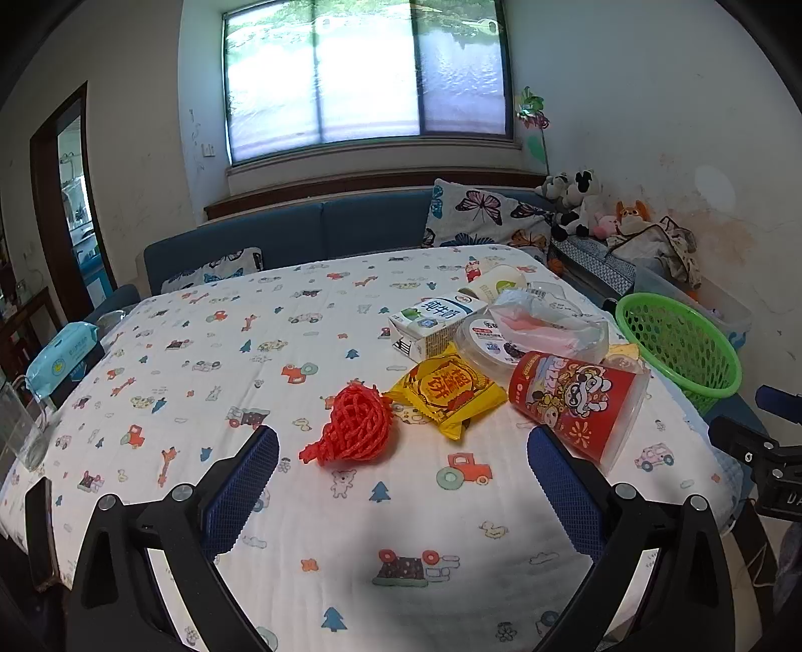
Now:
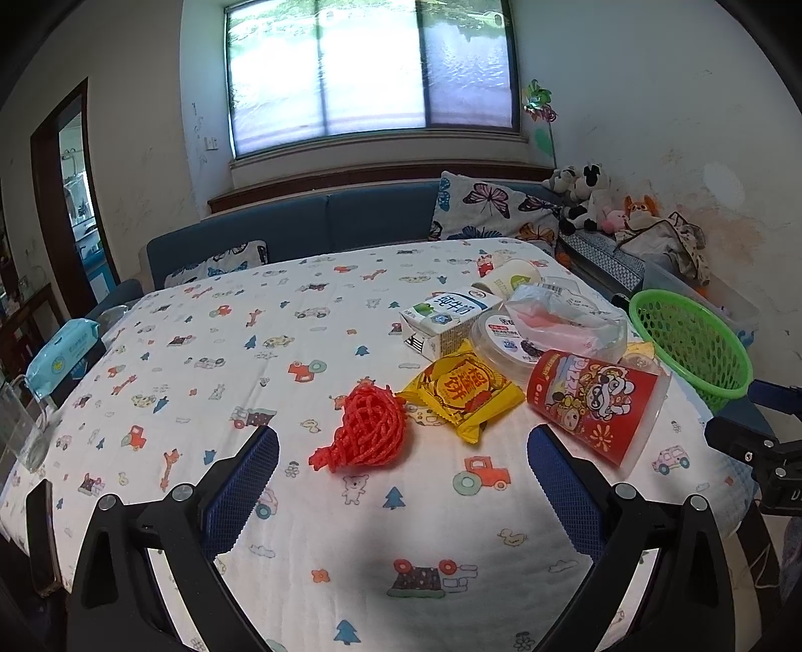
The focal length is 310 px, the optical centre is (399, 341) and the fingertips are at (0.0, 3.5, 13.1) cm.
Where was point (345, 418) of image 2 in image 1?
[332, 414]
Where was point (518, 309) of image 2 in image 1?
[502, 313]
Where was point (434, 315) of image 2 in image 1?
[421, 319]
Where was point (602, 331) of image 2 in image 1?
[584, 333]
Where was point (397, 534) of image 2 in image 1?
[382, 526]
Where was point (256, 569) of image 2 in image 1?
[249, 559]
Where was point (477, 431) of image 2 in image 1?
[459, 428]
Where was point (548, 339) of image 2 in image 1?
[530, 341]
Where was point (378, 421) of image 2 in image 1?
[364, 418]
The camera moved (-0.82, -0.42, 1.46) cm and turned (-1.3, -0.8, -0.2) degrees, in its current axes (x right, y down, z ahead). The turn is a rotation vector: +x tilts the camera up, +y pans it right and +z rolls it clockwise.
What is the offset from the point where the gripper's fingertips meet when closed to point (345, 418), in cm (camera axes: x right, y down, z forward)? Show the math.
Same point in image 1: (332, 414)
Lens distortion: too large to triangulate
Depth by eye: about 20.5 cm
Right of the camera: about -3.8 cm
Down from the camera: about 5.2 cm
From the fingertips = (right, down, depth) - fingertips = (-3.8, 5.2, 20.5) - (0.0, 3.5, 13.1) = (-3.8, 1.7, 7.4) cm
Is that point where the fingertips would close? no
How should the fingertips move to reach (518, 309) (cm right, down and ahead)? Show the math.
Same point in image 1: (502, 313)
Lens distortion: too large to triangulate
Depth by eye: about 30.0 cm
Right of the camera: about 12.2 cm
Down from the camera: about -3.3 cm
From the fingertips = (right, down, depth) - fingertips = (12.2, -3.3, 30.0) - (0.0, 3.5, 13.1) = (12.2, -6.8, 16.9) cm
Is that point where the fingertips would close? no
